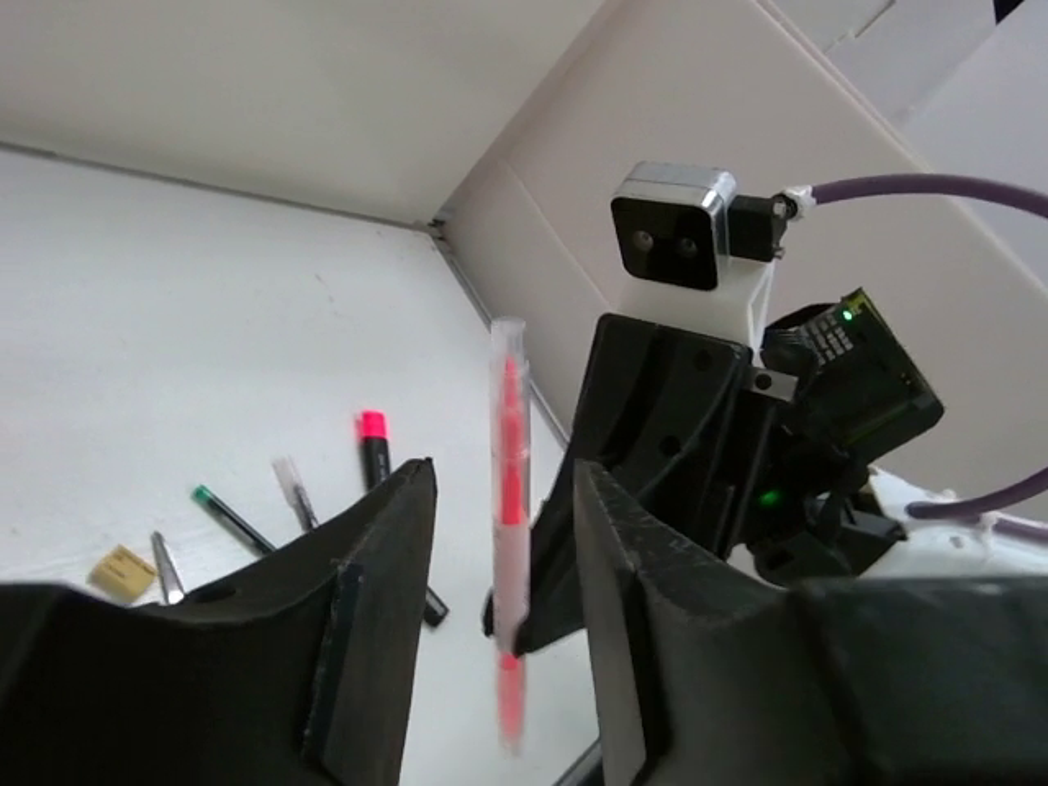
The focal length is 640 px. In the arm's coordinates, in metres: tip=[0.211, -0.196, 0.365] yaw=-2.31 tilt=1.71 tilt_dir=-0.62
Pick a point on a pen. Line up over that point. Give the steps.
Pen: at (510, 492)
Where the gripper would land: below the picture
Error right in the picture ~ 0.011 m
Error up in the picture ~ 0.009 m
Picture right, in the arm's axes = (cos(yaw), sin(yaw)) = (cos(-2.31), sin(-2.31)) = (-0.674, -0.739)
Picture up, in the arm's axes = (-sin(yaw), cos(yaw)) = (0.739, -0.674)
Move = error right * picture right + error up * picture up = 0.011 * (-0.674, -0.739) + 0.009 * (0.739, -0.674) = (-0.001, -0.014) m
Goal = tip + move = (0.211, -0.196) + (-0.001, -0.014) = (0.210, -0.210) m
Distance to move = sqrt((-0.001)**2 + (-0.014)**2) = 0.014 m
Lined up before moving (within 0.02 m)? 0.014 < 0.02, so yes
